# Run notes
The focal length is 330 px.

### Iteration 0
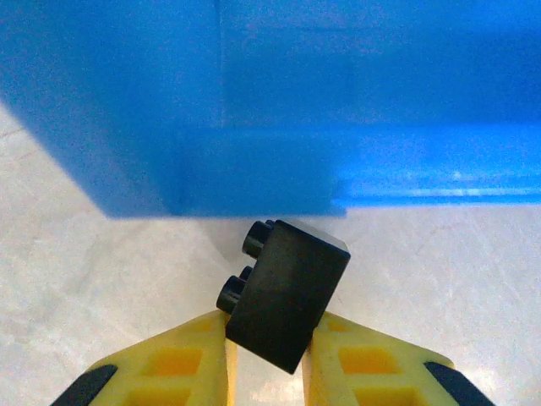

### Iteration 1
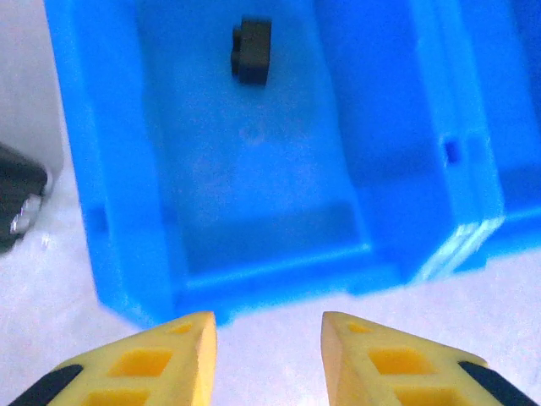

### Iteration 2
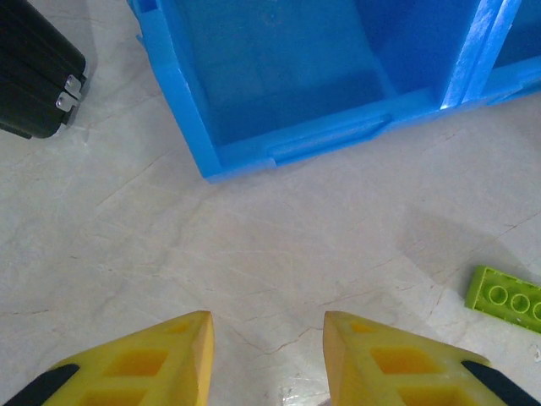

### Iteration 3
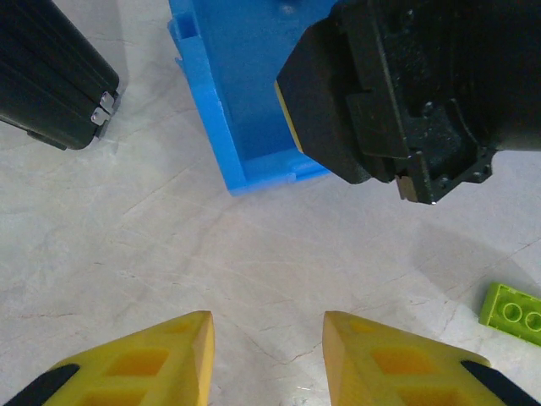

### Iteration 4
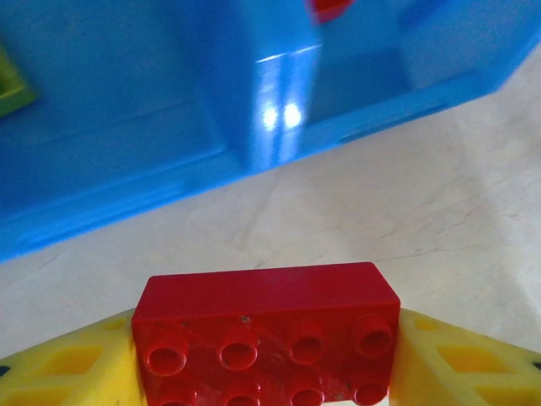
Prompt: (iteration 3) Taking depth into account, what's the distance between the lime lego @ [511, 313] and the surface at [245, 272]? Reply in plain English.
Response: 190 mm or so.

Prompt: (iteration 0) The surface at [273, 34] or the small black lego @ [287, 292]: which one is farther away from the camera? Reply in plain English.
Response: Probably the surface at [273, 34].

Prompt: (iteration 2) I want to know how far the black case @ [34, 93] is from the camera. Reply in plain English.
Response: The black case @ [34, 93] sits about 189 mm away.

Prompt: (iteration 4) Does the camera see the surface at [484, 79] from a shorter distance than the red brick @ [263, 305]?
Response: No.

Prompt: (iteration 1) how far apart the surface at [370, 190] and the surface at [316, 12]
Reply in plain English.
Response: About 139 mm, straight-line.

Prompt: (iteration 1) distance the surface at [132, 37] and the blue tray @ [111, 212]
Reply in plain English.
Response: Looks like 149 mm.

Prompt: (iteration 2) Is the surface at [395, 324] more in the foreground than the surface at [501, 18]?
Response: No.

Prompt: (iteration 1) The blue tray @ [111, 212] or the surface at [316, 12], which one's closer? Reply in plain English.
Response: The blue tray @ [111, 212] is the nearer one.

